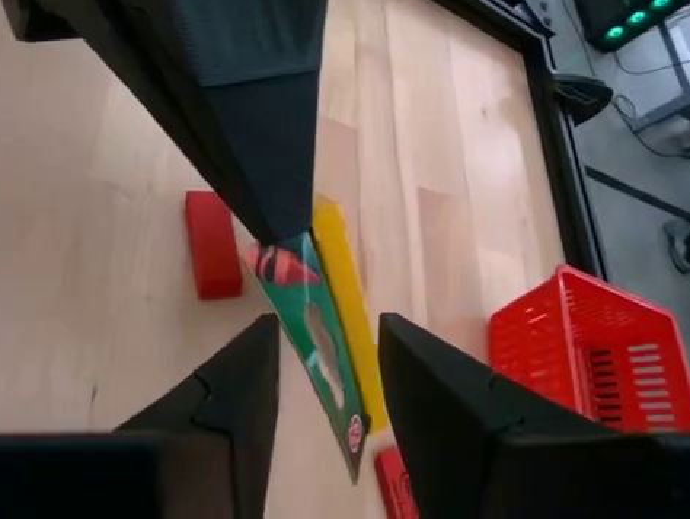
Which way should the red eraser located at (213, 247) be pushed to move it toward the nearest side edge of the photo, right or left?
left

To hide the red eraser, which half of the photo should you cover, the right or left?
left

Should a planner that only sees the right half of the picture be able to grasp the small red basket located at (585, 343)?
yes

